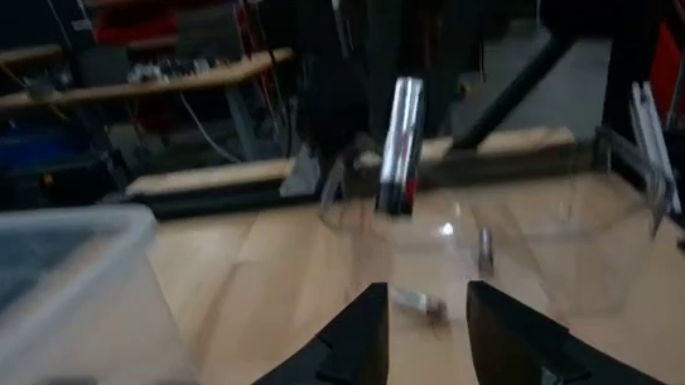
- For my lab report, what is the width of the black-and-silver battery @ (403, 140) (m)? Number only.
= 0.012
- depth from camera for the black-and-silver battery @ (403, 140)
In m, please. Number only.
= 0.142
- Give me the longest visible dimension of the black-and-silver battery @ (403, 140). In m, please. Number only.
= 0.049
